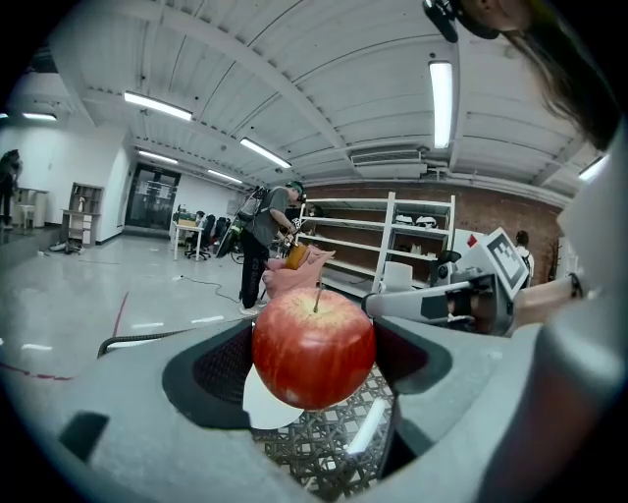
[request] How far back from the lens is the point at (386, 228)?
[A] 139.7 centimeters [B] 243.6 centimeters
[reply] B
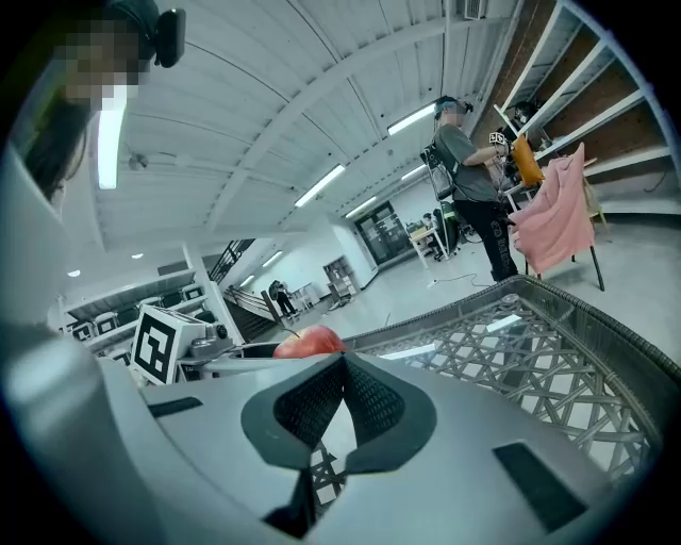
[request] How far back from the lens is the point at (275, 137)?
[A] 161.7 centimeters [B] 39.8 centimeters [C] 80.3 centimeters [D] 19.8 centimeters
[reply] A
